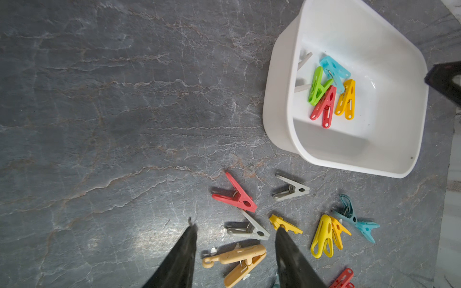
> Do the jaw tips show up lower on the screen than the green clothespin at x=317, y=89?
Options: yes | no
yes
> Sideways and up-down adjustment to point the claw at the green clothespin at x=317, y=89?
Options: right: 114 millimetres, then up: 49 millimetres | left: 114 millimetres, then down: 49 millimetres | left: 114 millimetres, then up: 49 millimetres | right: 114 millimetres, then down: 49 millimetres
right: 114 millimetres, then up: 49 millimetres
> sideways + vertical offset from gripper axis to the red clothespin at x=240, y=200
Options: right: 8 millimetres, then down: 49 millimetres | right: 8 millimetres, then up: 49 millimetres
right: 8 millimetres, then down: 49 millimetres
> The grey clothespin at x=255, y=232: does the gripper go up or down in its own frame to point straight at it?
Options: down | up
down
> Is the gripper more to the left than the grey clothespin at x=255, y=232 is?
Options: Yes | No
Yes
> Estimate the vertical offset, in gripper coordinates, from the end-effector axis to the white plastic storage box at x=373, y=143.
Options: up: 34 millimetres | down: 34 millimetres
down: 34 millimetres
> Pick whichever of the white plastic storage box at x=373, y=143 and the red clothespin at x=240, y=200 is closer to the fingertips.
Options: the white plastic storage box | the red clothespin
the red clothespin
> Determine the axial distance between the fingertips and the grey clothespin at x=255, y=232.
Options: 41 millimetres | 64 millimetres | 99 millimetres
64 millimetres
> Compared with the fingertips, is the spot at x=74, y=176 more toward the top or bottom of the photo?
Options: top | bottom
top
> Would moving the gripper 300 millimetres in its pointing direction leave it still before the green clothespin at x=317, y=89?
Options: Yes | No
No
